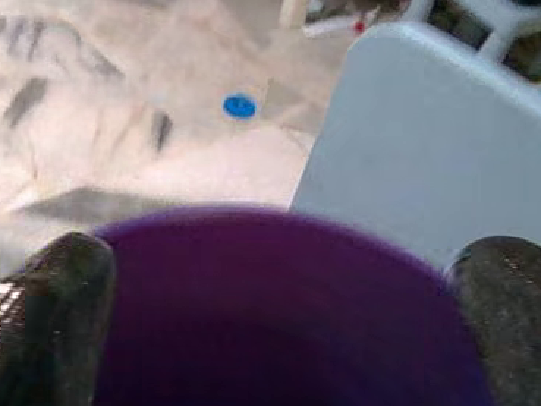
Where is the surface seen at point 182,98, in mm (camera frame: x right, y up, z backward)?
(-189, 220, -1255)

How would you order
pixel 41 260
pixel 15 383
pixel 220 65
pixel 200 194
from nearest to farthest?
pixel 15 383
pixel 41 260
pixel 200 194
pixel 220 65

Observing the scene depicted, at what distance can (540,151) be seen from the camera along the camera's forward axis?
0.326m

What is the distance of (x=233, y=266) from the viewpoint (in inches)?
12.24

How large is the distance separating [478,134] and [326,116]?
10.7 centimetres

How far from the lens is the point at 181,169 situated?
111.3 centimetres

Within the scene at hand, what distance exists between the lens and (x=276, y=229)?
297 millimetres

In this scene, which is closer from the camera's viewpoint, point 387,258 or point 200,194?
point 387,258

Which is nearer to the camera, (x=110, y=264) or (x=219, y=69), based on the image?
(x=110, y=264)

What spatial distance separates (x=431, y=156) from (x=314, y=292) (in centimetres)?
11.6

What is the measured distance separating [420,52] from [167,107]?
928mm

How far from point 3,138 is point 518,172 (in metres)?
0.982

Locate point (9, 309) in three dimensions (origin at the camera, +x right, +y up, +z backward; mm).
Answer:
(-31, -13, -68)

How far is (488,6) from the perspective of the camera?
1.227 metres

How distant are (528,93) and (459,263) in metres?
0.256

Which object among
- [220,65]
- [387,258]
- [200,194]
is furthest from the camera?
[220,65]

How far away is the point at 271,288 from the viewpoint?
0.325 metres

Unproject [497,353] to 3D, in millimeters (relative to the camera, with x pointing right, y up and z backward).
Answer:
(34, -23, -90)

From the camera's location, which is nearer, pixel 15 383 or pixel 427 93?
pixel 15 383

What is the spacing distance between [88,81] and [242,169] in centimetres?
39.1

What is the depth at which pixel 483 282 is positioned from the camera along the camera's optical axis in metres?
0.096

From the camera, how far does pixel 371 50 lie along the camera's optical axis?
0.377 meters

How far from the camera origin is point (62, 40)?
4.312ft
